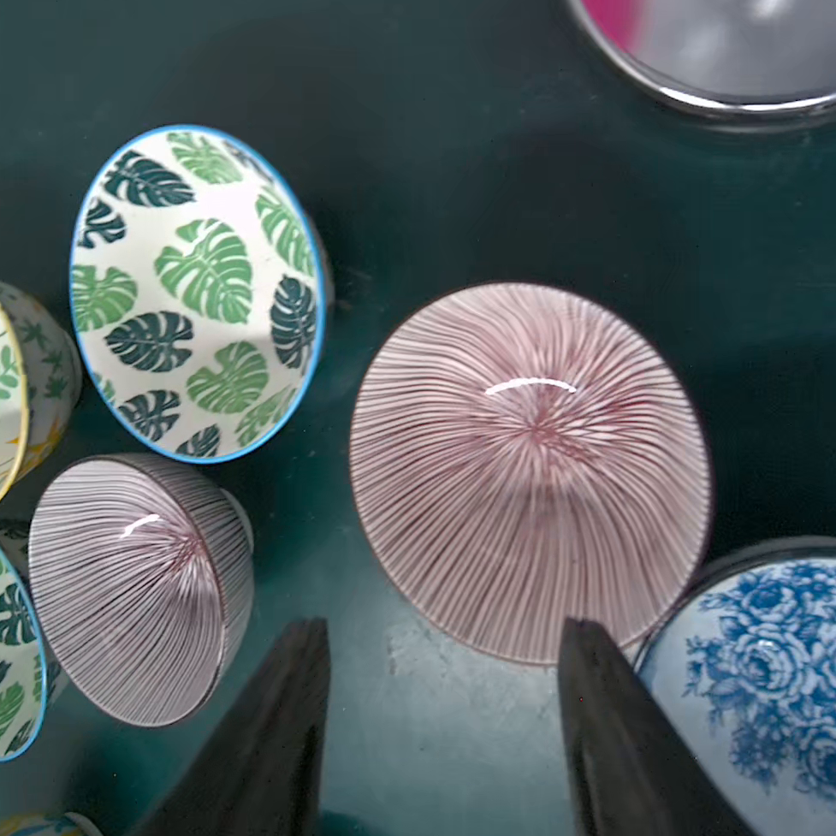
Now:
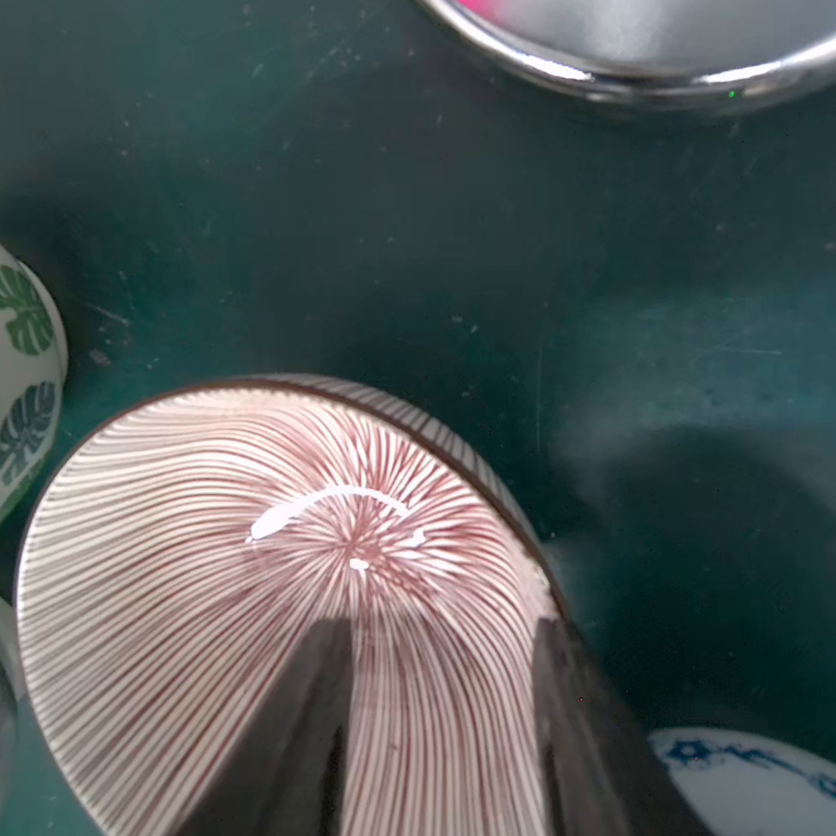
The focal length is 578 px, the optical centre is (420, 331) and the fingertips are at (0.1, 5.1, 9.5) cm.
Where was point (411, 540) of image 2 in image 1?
[578, 420]
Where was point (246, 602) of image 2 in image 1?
[463, 472]
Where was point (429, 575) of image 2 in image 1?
[591, 445]
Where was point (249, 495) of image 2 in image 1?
[465, 394]
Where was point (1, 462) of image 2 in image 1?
[287, 358]
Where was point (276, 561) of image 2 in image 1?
[483, 444]
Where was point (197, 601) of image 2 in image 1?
[431, 468]
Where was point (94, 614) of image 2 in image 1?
[368, 463]
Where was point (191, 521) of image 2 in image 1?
[430, 409]
